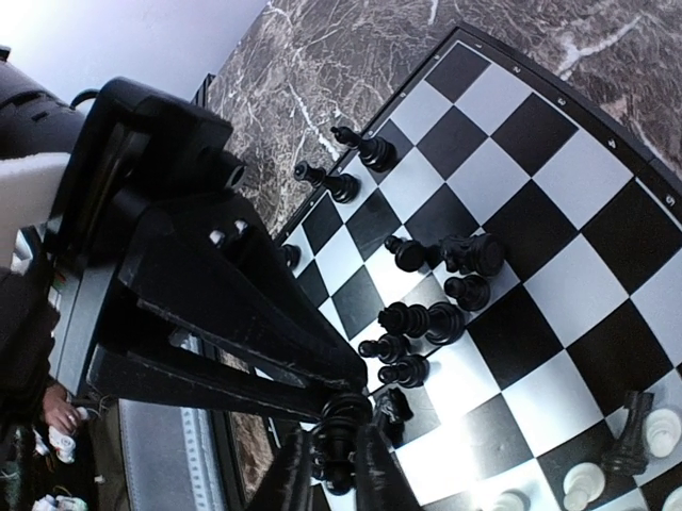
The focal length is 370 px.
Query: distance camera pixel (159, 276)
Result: 7.9 centimeters from the camera.
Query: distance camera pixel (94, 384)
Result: 8.6 centimeters from the camera.
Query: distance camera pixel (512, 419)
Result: 12.4 centimeters from the camera.
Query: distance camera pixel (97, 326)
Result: 8.2 centimeters from the camera.
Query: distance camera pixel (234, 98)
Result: 46.2 centimeters from the camera.
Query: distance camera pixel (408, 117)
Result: 19.7 centimeters from the camera.
